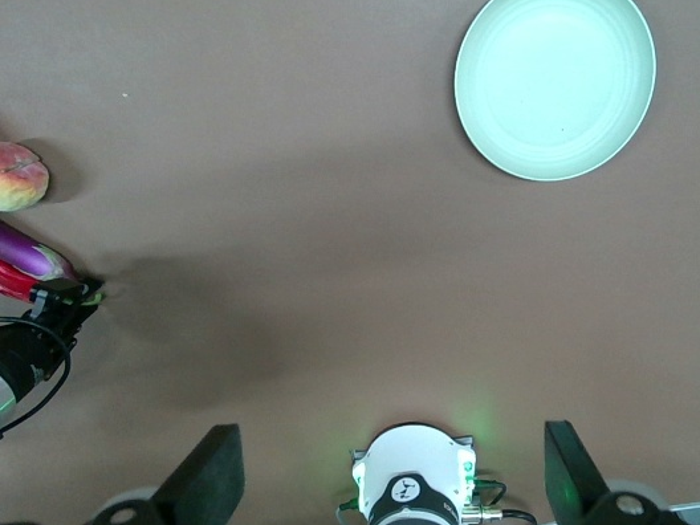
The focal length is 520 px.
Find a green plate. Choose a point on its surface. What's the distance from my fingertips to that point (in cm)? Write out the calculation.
Where the fingertips would meet: at (393, 431), depth ≈ 16.4 cm
Green plate: at (556, 73), depth ≈ 57.6 cm
Forward = object depth - fingertip depth = 57.6 - 16.4 = 41.2 cm
Right of the fingertips ≈ 15.5 cm
Down from the fingertips ≈ -25.2 cm
Distance = sqrt(forward^2 + right^2 + down^2) = sqrt(41.2^2 + 15.5^2 + (-25.2)^2) = 50.7 cm
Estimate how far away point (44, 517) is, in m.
0.810
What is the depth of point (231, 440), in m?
0.141
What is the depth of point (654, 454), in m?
0.782
